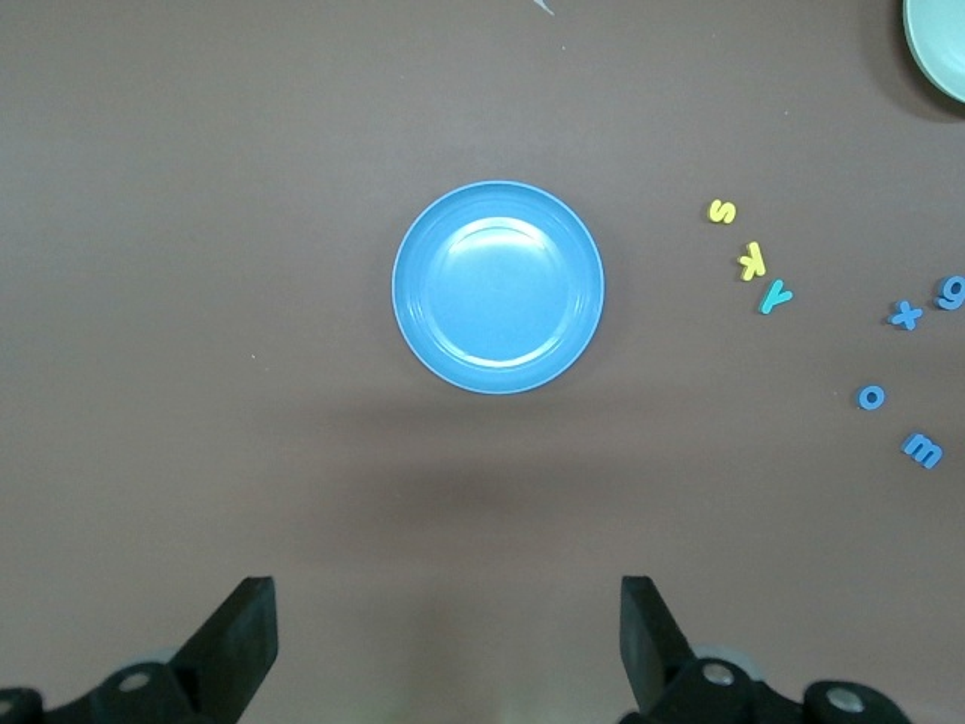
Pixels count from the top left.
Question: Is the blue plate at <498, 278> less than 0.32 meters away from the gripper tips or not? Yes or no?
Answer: no

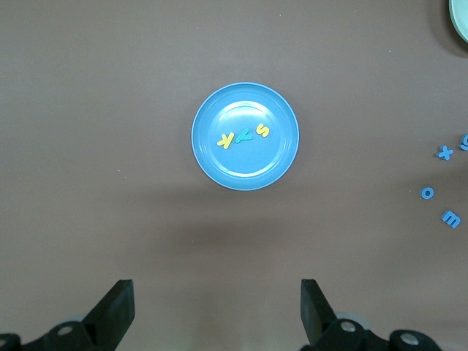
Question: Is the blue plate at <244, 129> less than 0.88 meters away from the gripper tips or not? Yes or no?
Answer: yes

